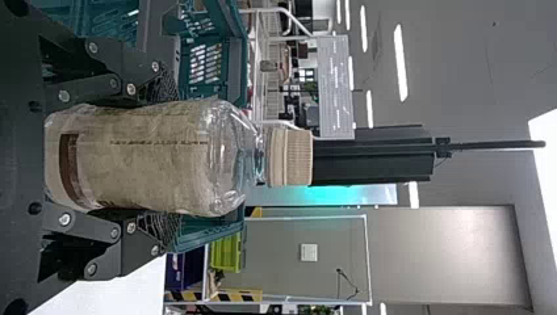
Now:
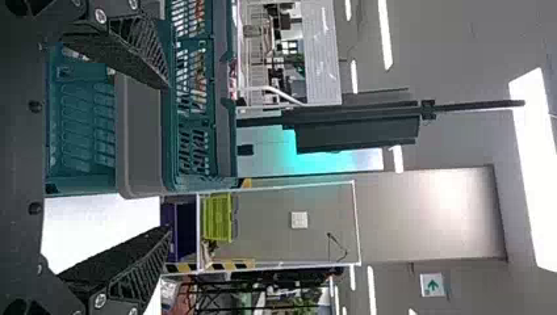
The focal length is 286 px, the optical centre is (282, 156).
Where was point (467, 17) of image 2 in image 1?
[483, 54]
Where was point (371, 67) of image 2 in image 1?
[386, 98]
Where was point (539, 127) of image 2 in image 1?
out of view
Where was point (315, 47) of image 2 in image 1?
[329, 81]
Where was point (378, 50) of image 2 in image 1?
[394, 81]
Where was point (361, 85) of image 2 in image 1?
[376, 117]
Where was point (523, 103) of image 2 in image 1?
[543, 144]
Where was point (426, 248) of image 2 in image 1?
[442, 291]
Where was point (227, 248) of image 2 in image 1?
[234, 278]
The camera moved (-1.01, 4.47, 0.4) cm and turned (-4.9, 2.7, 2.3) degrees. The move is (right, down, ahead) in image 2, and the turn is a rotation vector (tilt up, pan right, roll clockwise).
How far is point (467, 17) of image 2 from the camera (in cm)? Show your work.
Match in image 1: (483, 54)
Lens distortion: small
With the camera's turn undone = (483, 54) rotated by (4.9, -2.7, -2.3) degrees = (465, 21)
Parallax in y = 21 - 17 = 4 px, too small to triangulate
Depth by eye ≈ 247.0 cm
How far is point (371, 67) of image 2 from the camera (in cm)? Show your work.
Match in image 1: (386, 98)
Lens distortion: small
With the camera's turn undone = (386, 98) rotated by (4.9, -2.7, -2.3) degrees = (370, 69)
Parallax in y = 69 - 67 = 2 px, too small to triangulate
Depth by eye ≈ 529.1 cm
